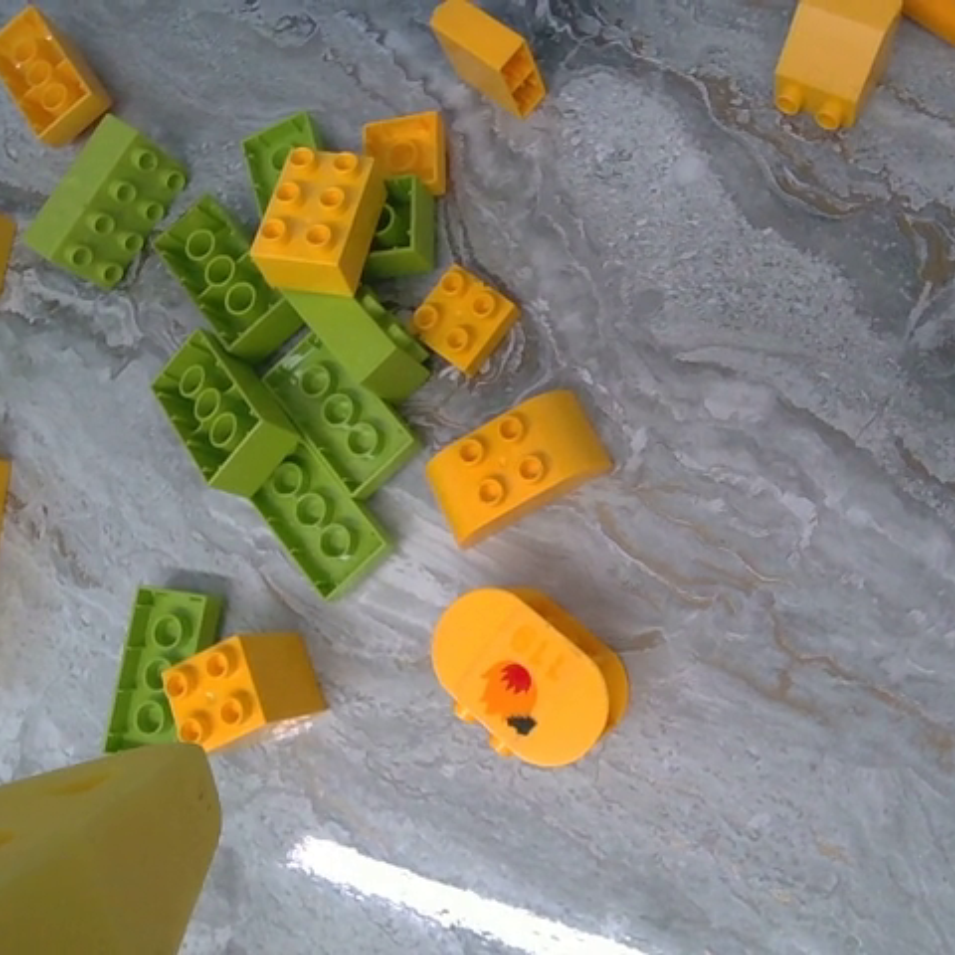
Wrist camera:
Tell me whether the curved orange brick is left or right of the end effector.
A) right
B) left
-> B
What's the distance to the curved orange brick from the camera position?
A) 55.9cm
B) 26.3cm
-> B
